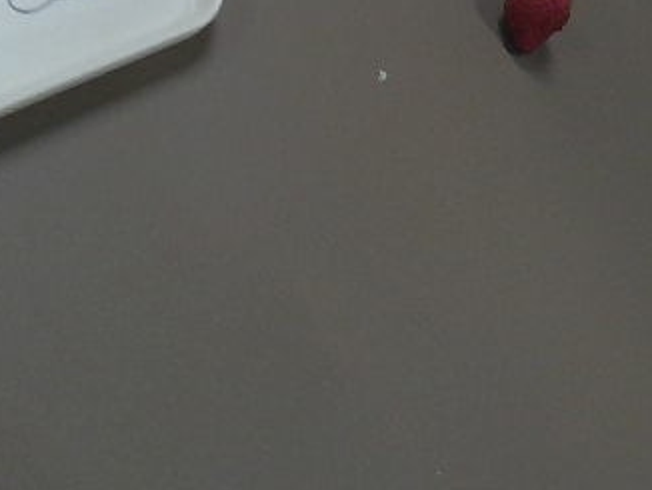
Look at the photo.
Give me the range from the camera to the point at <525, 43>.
Roughly 46.3 centimeters
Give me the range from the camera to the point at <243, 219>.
Roughly 34.5 centimeters
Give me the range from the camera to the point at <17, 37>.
Roughly 32.5 centimeters
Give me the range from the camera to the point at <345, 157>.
Roughly 38.3 centimeters
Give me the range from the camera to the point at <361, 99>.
Roughly 40.1 centimeters
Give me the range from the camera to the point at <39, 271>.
Roughly 29.6 centimeters
